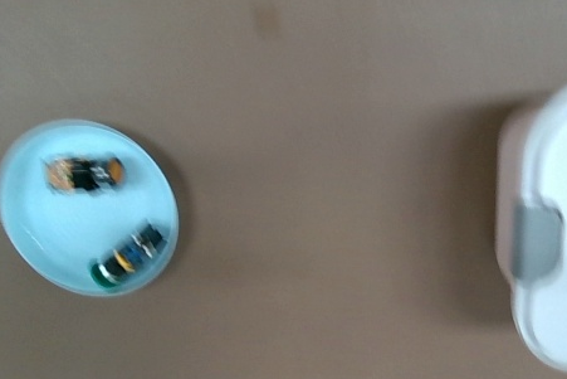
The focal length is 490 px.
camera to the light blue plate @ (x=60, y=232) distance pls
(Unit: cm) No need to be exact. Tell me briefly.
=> Seen from the camera, the light blue plate @ (x=60, y=232) lies at a depth of 53cm.
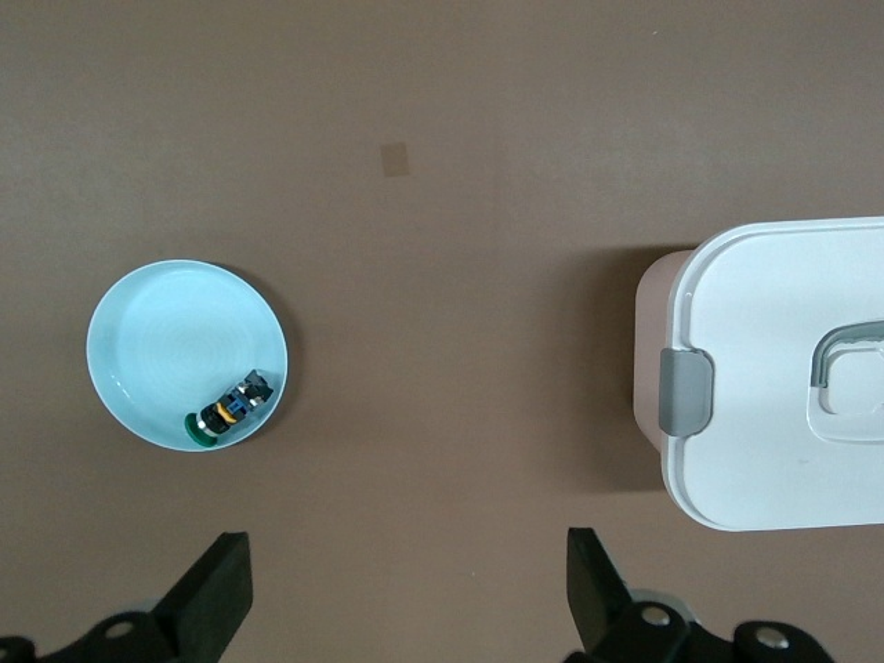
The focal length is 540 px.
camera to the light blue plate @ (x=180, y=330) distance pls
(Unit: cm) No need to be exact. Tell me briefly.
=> Seen from the camera, the light blue plate @ (x=180, y=330) lies at a depth of 51cm.
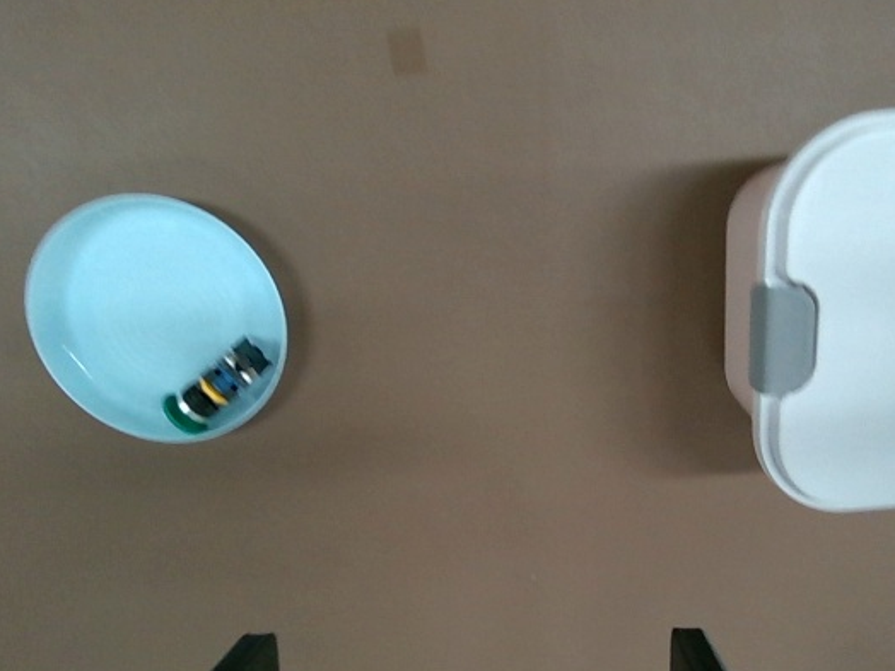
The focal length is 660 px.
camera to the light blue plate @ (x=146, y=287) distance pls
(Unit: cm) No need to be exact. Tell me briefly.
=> Seen from the camera, the light blue plate @ (x=146, y=287) lies at a depth of 50cm.
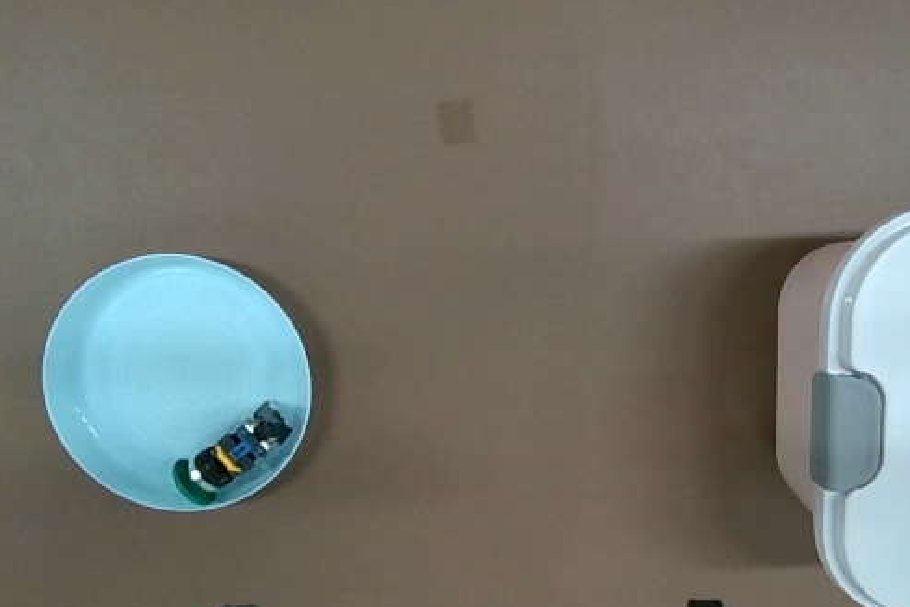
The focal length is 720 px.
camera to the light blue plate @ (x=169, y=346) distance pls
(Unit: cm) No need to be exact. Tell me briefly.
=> Seen from the camera, the light blue plate @ (x=169, y=346) lies at a depth of 51cm.
